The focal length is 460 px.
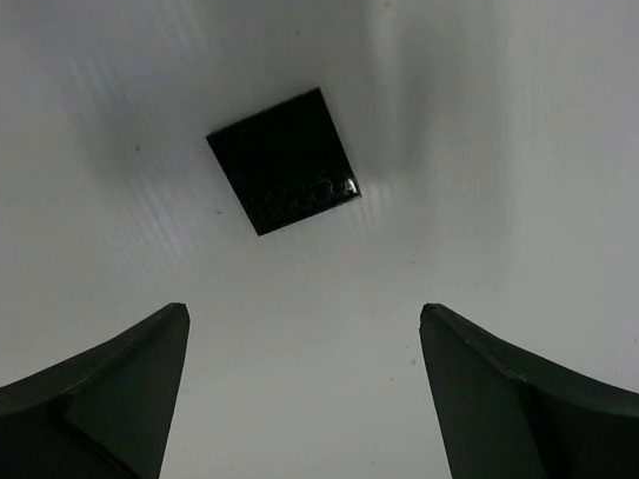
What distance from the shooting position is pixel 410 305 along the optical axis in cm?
22.3

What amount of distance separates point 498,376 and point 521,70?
0.128 metres

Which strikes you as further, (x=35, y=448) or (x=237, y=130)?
(x=237, y=130)

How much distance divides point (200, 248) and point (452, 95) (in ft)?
0.399

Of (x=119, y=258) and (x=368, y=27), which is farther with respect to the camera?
(x=119, y=258)

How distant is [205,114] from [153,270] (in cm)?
7.7

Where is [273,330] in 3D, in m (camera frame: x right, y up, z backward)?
(-0.023, -0.045, -0.228)

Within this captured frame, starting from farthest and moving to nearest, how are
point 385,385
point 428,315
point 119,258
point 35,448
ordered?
1. point 385,385
2. point 119,258
3. point 428,315
4. point 35,448

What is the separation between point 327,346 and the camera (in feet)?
0.768

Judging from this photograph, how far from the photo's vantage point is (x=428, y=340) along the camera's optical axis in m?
0.143

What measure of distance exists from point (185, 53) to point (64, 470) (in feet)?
0.459

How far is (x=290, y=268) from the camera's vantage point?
211mm

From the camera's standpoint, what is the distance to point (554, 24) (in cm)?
16.6

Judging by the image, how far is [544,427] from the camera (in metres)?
0.074

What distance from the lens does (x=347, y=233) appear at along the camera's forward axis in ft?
0.667

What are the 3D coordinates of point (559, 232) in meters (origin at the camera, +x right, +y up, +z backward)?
(0.106, 0.003, -0.206)

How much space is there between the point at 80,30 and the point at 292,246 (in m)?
0.114

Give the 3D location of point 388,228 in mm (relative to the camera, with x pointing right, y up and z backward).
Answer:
(30, 4, -203)

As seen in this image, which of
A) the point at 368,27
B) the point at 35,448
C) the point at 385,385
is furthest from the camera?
the point at 385,385

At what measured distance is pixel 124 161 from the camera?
0.605 feet

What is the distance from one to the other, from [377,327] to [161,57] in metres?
0.152

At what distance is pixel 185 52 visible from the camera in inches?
6.53

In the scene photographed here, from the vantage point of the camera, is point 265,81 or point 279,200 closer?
point 265,81
